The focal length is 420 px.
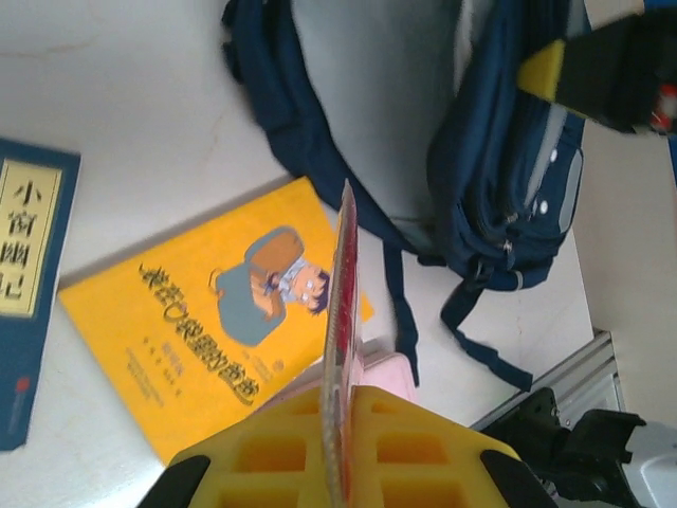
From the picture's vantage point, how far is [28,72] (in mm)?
272

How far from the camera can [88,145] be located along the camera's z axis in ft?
0.946

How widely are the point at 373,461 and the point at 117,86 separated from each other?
0.331 meters

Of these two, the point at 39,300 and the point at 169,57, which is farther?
the point at 169,57

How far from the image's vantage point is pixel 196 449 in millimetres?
66

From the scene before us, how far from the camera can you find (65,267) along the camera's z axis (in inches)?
10.73

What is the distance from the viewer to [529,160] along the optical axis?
298mm

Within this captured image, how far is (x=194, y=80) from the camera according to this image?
0.335m

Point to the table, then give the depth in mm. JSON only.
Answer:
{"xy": [127, 85], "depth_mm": 306}

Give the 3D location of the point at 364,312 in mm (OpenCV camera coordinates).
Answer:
(25, 57, 403)

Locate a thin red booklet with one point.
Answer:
(344,296)

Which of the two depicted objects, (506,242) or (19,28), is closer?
(19,28)

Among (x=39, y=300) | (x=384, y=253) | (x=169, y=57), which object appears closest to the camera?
(x=39, y=300)

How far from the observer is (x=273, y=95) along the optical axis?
0.332 meters

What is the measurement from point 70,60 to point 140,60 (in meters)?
0.046

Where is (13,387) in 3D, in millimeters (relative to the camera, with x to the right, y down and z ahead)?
(-194, 80, 245)

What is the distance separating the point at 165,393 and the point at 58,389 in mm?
65

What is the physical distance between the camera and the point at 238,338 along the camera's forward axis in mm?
321

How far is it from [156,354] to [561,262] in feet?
1.909
